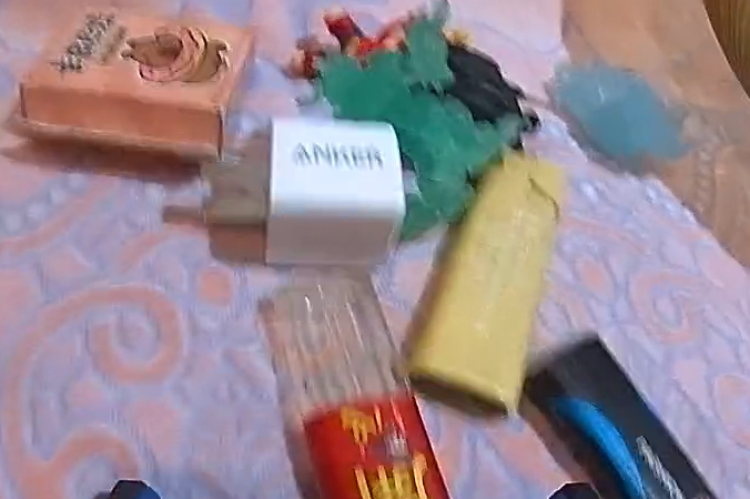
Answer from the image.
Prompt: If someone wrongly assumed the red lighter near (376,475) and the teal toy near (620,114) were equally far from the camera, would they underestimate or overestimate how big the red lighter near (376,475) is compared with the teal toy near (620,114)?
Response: overestimate

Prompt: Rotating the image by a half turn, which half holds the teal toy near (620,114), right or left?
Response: left

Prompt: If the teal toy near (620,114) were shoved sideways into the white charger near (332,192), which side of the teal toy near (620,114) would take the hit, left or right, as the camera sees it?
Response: left

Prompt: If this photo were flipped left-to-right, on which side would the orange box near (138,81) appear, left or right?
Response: right

